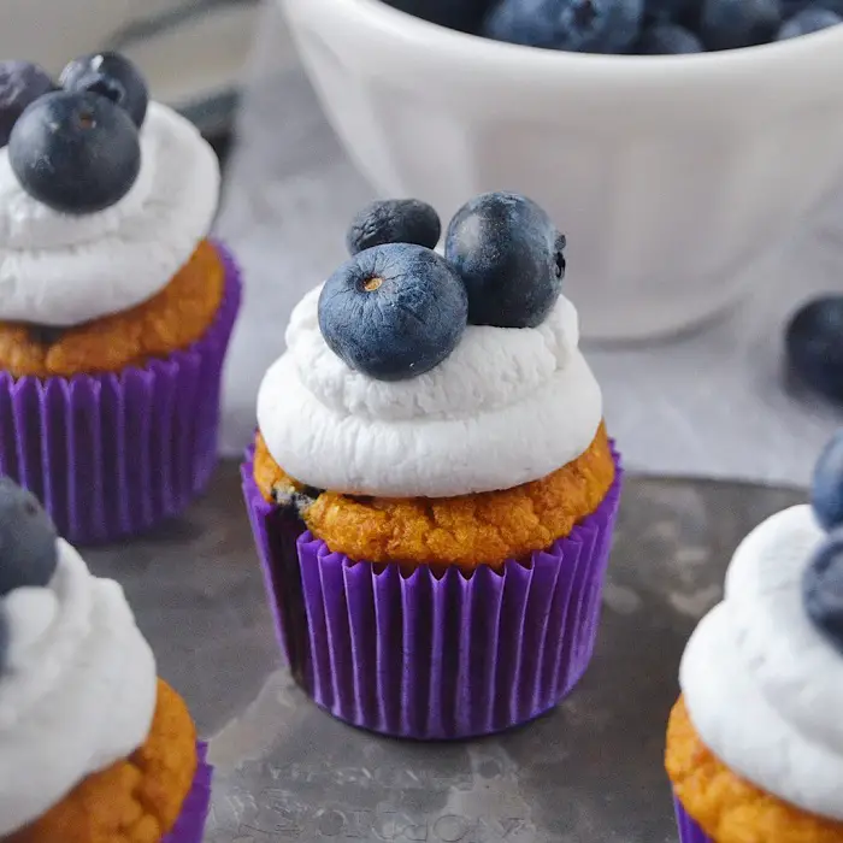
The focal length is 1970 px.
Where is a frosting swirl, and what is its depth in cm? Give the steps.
Pixel: (431, 411)
Edge pixels: (260, 423), (600, 401)
Apparent size = sqrt((600 - 260)^2 + (423 - 401)^2) = 341 px
Real size ≈ 4.0 cm
Depth = focal length * real size / apparent size = 1970 * 4.0 / 341 = 23.1 cm
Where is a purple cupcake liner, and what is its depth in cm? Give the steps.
Pixel: (434, 626)
Edge pixels: (275, 619), (593, 637)
Apparent size = sqrt((593 - 275)^2 + (637 - 619)^2) = 319 px
Real size ≈ 3.9 cm
Depth = focal length * real size / apparent size = 1970 * 3.9 / 319 = 24.1 cm
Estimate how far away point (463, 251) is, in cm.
22.8
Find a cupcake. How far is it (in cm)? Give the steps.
Pixel: (436, 477)
Edge pixels: (426, 737), (436, 217)
Apparent size = sqrt((436 - 426)^2 + (737 - 217)^2) = 520 px
Real size ≈ 6.2 cm
Depth = focal length * real size / apparent size = 1970 * 6.2 / 520 = 23.5 cm
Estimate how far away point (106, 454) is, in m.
0.272
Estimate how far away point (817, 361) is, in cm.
30.0
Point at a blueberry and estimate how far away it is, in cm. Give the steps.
Pixel: (393, 311)
Edge pixels: (319, 324), (465, 298)
Apparent size = sqrt((465 - 319)^2 + (324 - 298)^2) = 148 px
Real size ≈ 1.7 cm
Depth = focal length * real size / apparent size = 1970 * 1.7 / 148 = 22.6 cm
